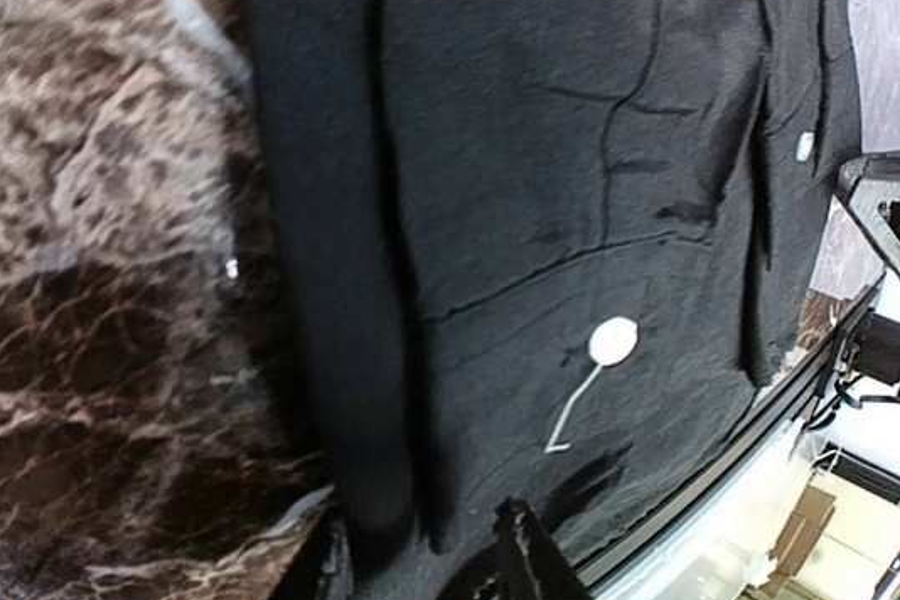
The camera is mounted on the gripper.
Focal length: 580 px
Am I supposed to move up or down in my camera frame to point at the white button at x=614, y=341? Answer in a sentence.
To face the white button at x=614, y=341 head-on, the arm should shift in its camera frame up.
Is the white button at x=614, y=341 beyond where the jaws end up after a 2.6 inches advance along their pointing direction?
No.
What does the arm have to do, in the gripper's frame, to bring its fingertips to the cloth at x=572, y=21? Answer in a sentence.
Expressed in the hand's own frame, the displacement to the cloth at x=572, y=21 is 1.0 inches right, 3.2 inches up and 1.4 inches forward.
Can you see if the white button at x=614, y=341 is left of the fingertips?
No.
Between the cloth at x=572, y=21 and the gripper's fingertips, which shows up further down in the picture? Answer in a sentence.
The gripper's fingertips are further down in the picture.
